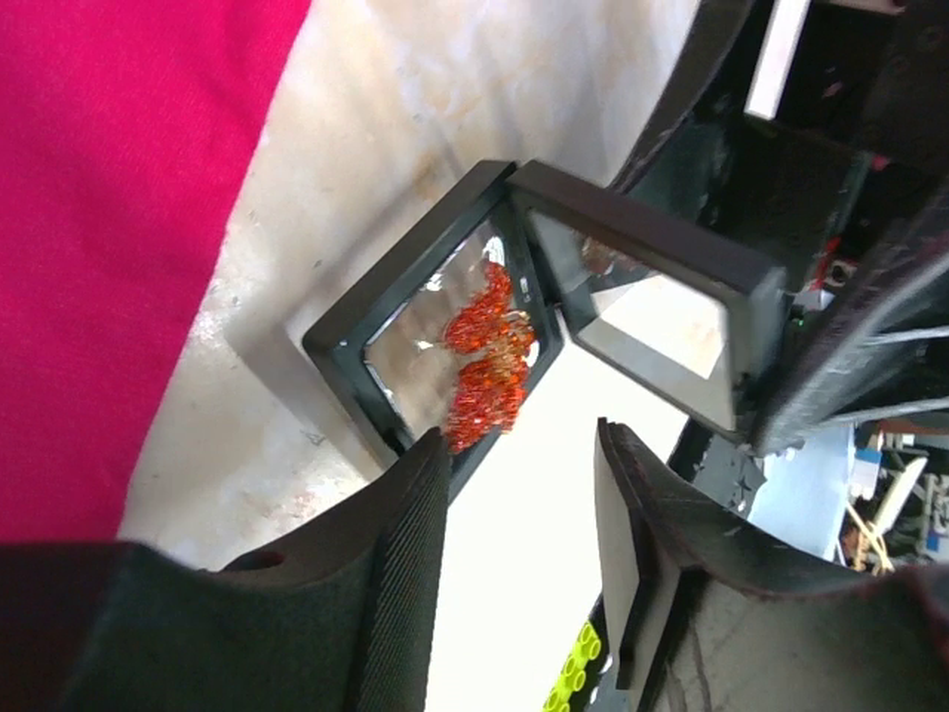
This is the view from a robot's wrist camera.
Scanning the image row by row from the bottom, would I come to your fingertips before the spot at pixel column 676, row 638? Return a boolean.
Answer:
False
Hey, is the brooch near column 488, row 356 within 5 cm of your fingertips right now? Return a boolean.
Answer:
True
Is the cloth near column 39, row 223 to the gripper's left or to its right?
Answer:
left
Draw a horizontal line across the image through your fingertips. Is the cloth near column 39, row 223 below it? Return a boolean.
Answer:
False
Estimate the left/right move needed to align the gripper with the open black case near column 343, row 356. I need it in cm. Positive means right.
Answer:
-3.8
